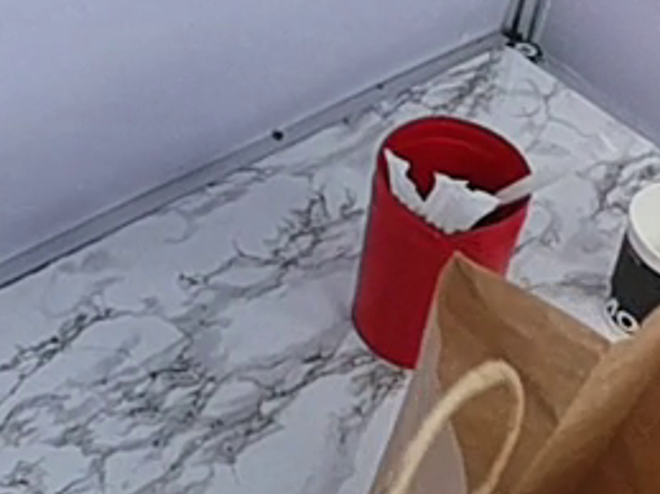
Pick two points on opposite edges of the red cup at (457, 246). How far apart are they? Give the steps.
Real size ≈ 9.2 cm
Opposite edges: (369, 233), (510, 255)
Size in pixels = √((510 − 369)² + (255 − 233)²) = 143 px
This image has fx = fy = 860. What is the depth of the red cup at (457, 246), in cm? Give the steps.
Distance from the camera = focal length × real size ÷ size in pixels = 860 × 9.2 ÷ 143 = 55.3 cm
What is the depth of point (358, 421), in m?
0.572
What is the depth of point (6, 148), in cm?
58.2
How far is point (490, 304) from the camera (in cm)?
27.9
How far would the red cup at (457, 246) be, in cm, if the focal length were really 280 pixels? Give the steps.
Distance from the camera = focal length × real size ÷ size in pixels = 280 × 9.2 ÷ 143 = 18.0 cm
